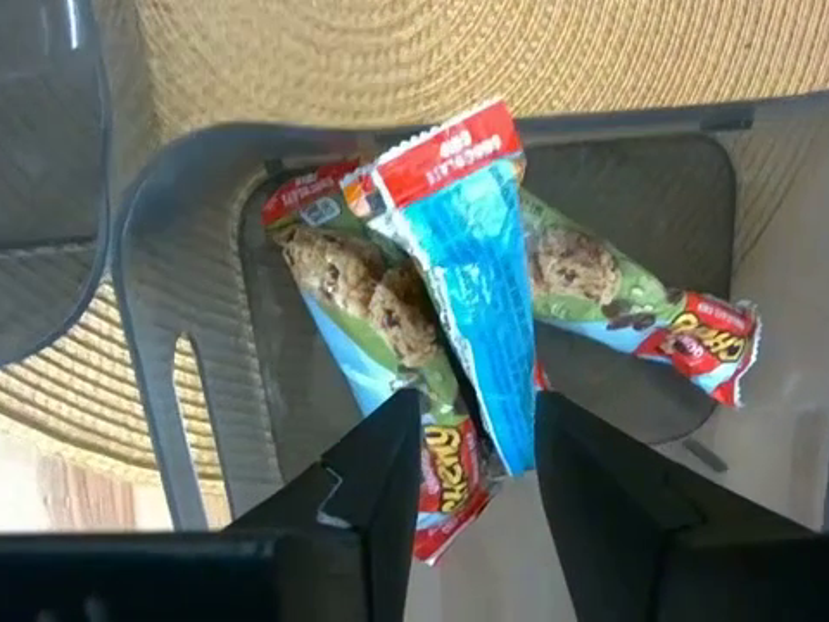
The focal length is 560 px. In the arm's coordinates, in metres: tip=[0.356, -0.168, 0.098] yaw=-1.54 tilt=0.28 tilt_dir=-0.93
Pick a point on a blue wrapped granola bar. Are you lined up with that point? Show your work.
Blue wrapped granola bar: at (465, 275)
Where the gripper would land: (421, 349)
Offset right in the image ≈ 0.005 m
Offset up in the image ≈ 0.024 m
Image right, in the arm's axes = (cos(yaw), sin(yaw)) = (cos(-1.54), sin(-1.54)) = (0.031, -1.000)
Image up, in the arm's axes = (-sin(yaw), cos(yaw)) = (1.000, 0.031)
Move = offset right * image right + offset up * image up = 0.005 * (0.031, -1.000) + 0.024 * (1.000, 0.031) = (0.024, -0.004) m
New position = tip + move = (0.356, -0.168) + (0.024, -0.004) = (0.380, -0.172) m
Distance to move = sqrt(0.024^2 + (-0.004)^2) = 0.024 m
Lined up (within 0.02 m)? 0.024 >= 0.02, so no
